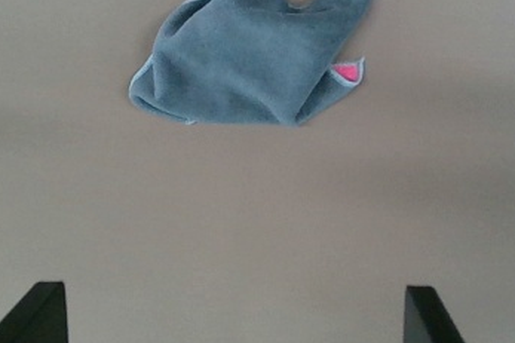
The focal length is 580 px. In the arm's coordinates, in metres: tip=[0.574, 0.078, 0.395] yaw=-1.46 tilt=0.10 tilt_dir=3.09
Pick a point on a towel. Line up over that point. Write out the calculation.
Towel: pixel (241, 55)
Going straight down, the gripper lands at: (270, 63)
Gap right in the picture ≈ -0.027 m
Gap up in the picture ≈ 0.008 m
Picture right, in the arm's axes = (cos(yaw), sin(yaw)) = (cos(-1.46), sin(-1.46)) = (0.111, -0.994)
Picture up, in the arm's axes = (-sin(yaw), cos(yaw)) = (0.994, 0.111)
Move = gap right × picture right + gap up × picture up = -0.027 × (0.111, -0.994) + 0.008 × (0.994, 0.111) = (0.005, 0.028) m
Target = tip + move = (0.574, 0.078) + (0.005, 0.028) = (0.579, 0.106) m
Length of the move = √(0.005² + 0.028²) = 0.028 m
Lined up already (within 0.02 m)? 0.028 ≥ 0.02, so no
